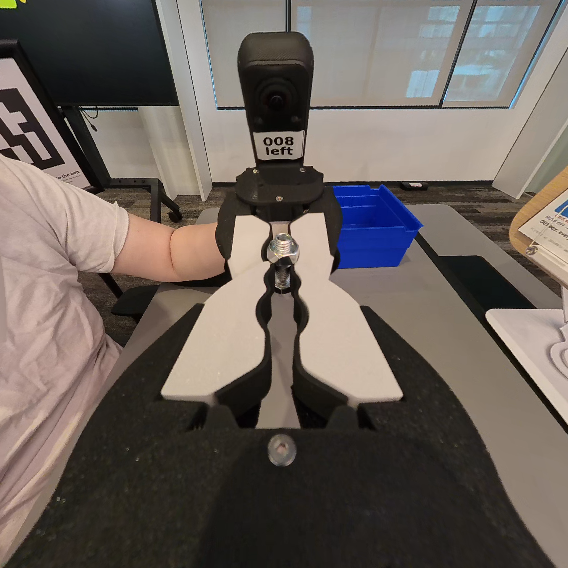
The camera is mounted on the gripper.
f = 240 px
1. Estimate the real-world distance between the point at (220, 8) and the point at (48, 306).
2844 mm
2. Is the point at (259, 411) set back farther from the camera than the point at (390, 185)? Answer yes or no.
No
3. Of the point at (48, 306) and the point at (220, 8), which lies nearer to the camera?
The point at (48, 306)
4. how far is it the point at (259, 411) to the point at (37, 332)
289 mm
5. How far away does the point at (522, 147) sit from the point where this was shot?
2500 mm
